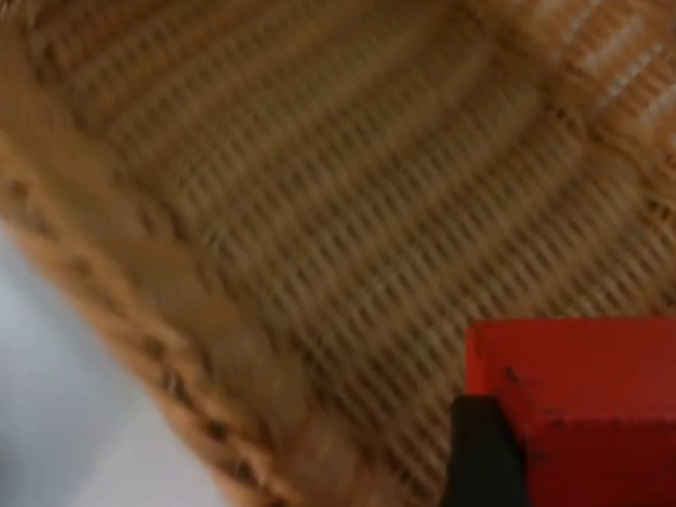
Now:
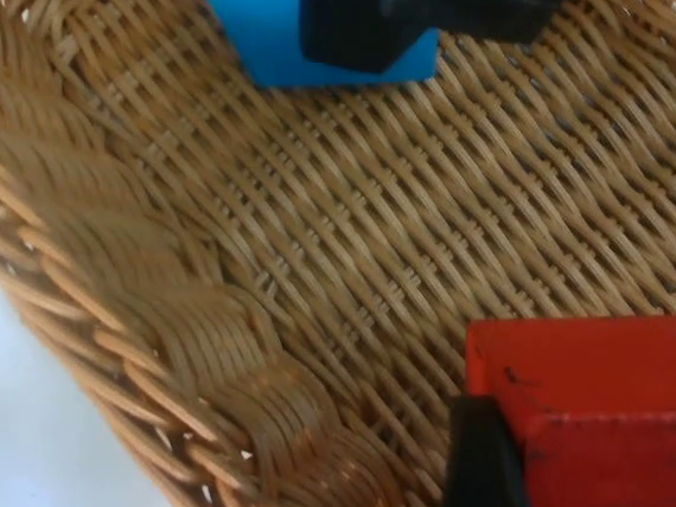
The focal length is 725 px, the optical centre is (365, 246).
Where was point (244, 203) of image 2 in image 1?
[193, 173]
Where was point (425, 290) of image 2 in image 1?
[340, 244]
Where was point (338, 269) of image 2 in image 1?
[271, 227]
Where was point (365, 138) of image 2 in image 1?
[293, 120]
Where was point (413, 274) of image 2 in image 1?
[331, 231]
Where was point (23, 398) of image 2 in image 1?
[10, 332]
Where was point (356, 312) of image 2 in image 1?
[285, 261]
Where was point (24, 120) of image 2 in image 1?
[12, 104]
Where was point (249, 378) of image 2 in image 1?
[200, 309]
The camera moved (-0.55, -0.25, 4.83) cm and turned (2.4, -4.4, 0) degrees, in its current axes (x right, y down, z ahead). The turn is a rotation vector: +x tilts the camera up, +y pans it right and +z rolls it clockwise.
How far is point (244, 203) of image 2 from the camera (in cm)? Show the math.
In image 1: (193, 173)
Lens distortion: small
Corrected for the turn = (193, 173) rotated by (-2.4, 4.4, 0) degrees = (251, 204)
Parallax in x = 251 - 244 = 7 px, too small to triangulate
Depth by eye ≈ 19.6 cm
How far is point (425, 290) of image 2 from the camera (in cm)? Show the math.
In image 1: (340, 244)
Lens distortion: small
Corrected for the turn = (340, 244) rotated by (-2.4, 4.4, 0) degrees = (396, 274)
Parallax in x = 396 - 425 = -29 px
Pixels from centre = 396 - 365 = 31 px
Depth = (focal length × move right - pixels from centre × move ahead) / parallax = (725 × (-0.55) - 31 × 4.83) / (-29) = (-398.75 - 149.73) / (-29) = -548.48 / (-29) = 18.9 cm
